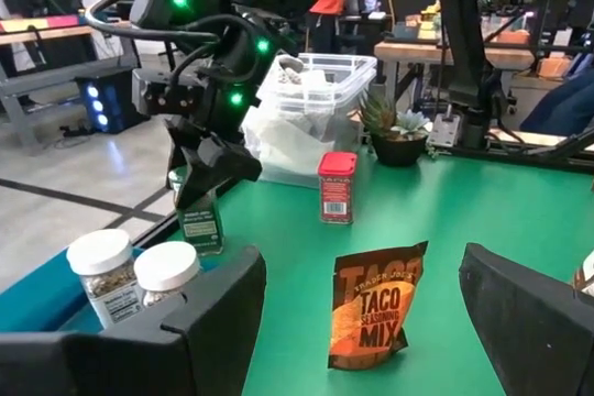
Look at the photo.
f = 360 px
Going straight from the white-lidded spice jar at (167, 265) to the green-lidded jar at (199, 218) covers fifteen centimetres.
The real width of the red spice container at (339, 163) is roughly four centimetres.
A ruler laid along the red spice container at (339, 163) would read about ten centimetres.
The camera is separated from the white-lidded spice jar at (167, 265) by twenty-eight centimetres.
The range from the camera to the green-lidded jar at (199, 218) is forty-two centimetres.
